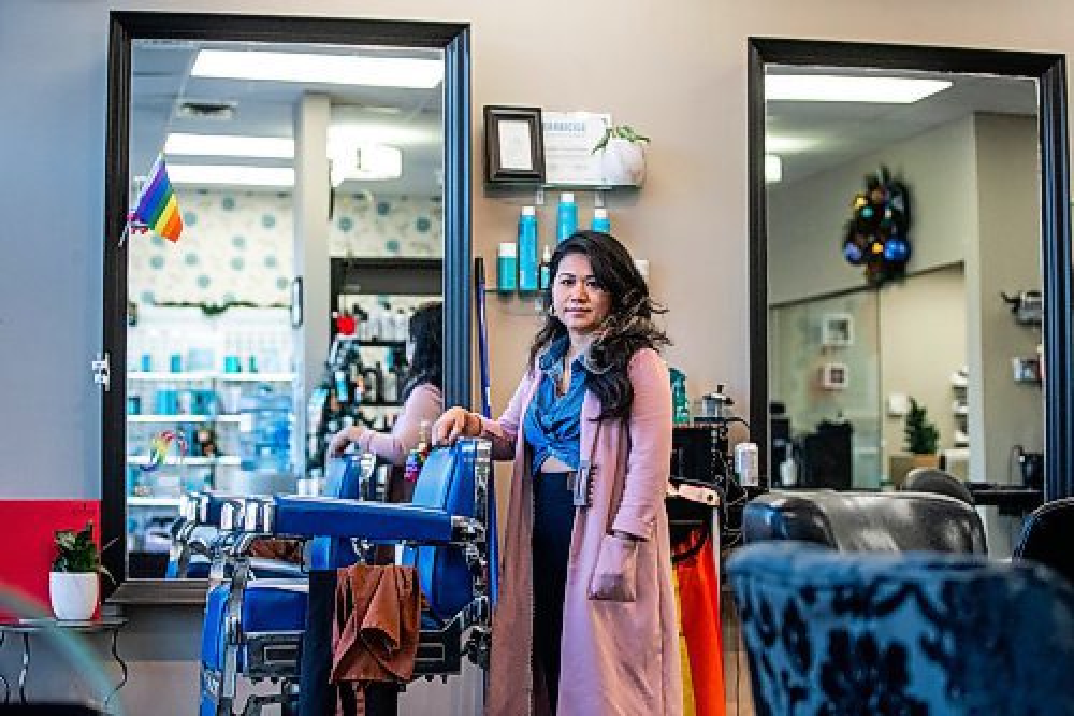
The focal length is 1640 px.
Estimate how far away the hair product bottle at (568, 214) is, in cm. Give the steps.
Endpoints: (564, 192), (564, 239)
True size ~ 14.1 cm
Size in pixels = 239 - 192 = 47 px
Depth = focal length * true size / size in pixels = 1640 * 14.1 / 47 = 492.0 cm
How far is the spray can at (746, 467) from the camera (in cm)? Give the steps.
Endpoints: (746, 442), (747, 487)
True size ~ 13.2 cm
Size in pixels = sqrt((747 - 746)**2 + (487 - 442)**2) = 45 px
Depth = focal length * true size / size in pixels = 1640 * 13.2 / 45 = 481.1 cm
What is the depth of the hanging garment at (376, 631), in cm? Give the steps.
Endpoints: (376, 564), (376, 683)
True size ~ 26.0 cm
Size in pixels = 683 - 564 = 119 px
Depth = focal length * true size / size in pixels = 1640 * 26.0 / 119 = 358.3 cm
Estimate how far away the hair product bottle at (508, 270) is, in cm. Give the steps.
Endpoints: (507, 242), (506, 293)
True size ~ 14.9 cm
Size in pixels = sqrt((507 - 506)**2 + (293 - 242)**2) = 51 px
Depth = focal length * true size / size in pixels = 1640 * 14.9 / 51 = 479.1 cm
